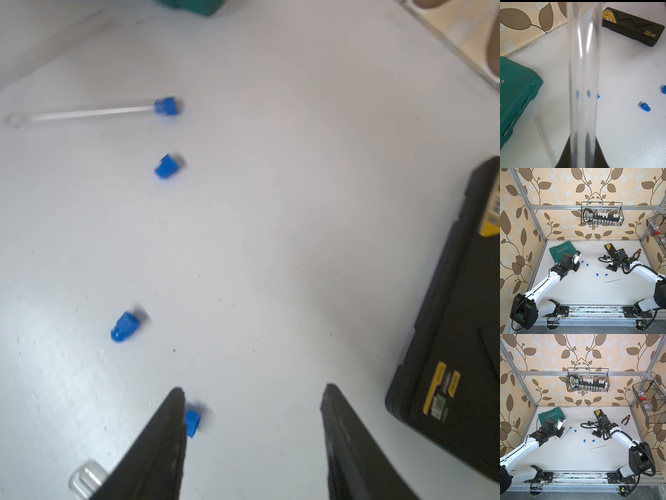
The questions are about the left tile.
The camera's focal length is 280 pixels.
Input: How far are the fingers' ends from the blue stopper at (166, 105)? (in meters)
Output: 0.282 m
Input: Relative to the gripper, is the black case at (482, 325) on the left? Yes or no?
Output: no
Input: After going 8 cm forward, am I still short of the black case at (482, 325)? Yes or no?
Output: yes
